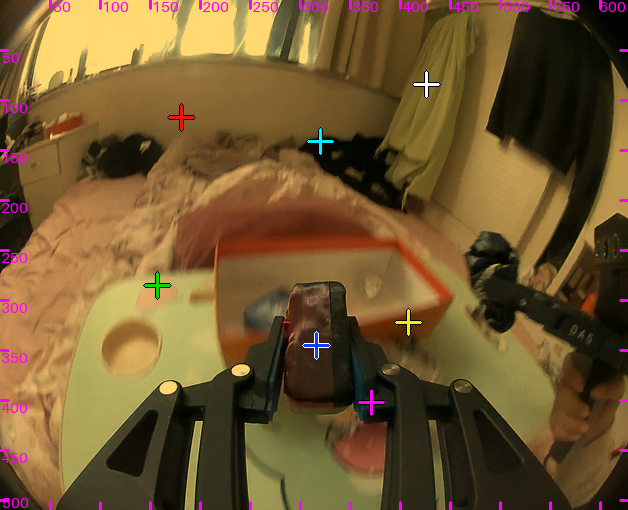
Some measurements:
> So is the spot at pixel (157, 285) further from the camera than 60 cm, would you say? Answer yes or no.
no
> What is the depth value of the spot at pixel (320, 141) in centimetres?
Looks like 119.8 cm.
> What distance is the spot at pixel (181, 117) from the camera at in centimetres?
94.8 cm or so.
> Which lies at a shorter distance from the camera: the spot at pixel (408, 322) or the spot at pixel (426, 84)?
The spot at pixel (408, 322), by the look of it.
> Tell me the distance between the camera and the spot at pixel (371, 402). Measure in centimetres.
The camera is 6.4 cm from the spot at pixel (371, 402).
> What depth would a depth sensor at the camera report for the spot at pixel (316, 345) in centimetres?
Around 9.3 cm.
